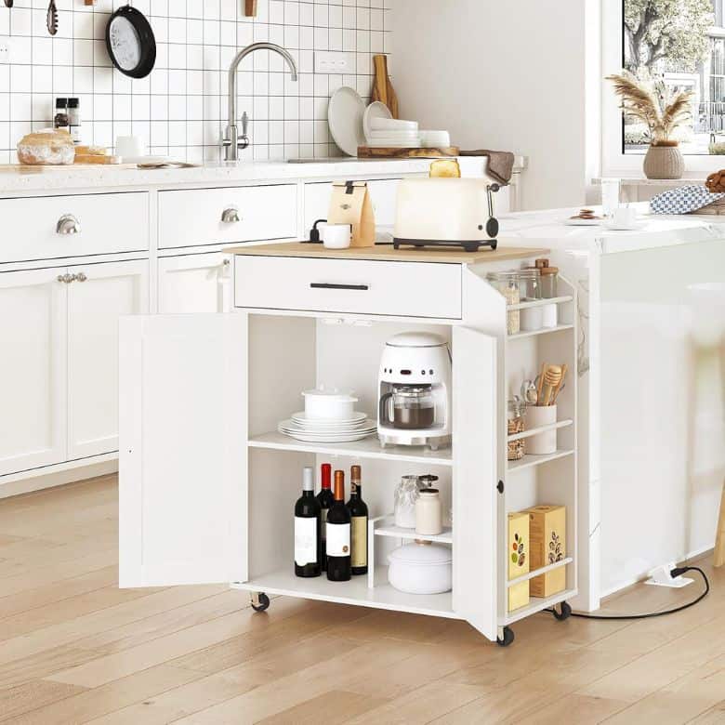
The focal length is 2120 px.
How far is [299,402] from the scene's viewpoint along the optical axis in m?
4.97

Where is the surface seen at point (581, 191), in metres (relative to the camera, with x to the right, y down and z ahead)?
(0.93, -0.73, 9.06)

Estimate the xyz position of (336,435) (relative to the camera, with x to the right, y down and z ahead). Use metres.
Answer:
(-0.06, 0.16, 4.62)

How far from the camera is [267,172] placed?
24.0 feet

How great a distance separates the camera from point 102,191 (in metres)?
6.47

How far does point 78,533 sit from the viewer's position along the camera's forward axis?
5.81 meters

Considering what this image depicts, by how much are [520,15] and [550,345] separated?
15.8 feet

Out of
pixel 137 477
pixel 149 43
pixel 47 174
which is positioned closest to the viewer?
pixel 137 477

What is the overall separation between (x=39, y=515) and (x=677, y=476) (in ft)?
6.27

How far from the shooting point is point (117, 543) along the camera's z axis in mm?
5677

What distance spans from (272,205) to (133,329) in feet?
9.40

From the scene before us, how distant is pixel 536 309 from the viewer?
4.46 metres

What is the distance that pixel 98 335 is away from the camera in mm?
6604

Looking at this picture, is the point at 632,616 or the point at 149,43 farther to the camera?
the point at 149,43

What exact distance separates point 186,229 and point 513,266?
2.63 metres

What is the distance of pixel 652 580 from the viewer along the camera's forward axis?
5.09 m

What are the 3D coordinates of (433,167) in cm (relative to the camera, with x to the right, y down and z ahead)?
(16, -44, 484)

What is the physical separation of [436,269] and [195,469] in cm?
79

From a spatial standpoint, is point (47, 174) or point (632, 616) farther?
point (47, 174)

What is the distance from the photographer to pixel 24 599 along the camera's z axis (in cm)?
487

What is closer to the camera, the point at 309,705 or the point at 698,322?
the point at 309,705

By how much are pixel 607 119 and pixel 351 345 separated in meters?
4.47

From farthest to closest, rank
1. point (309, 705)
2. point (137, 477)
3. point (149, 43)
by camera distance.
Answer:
point (149, 43) → point (137, 477) → point (309, 705)
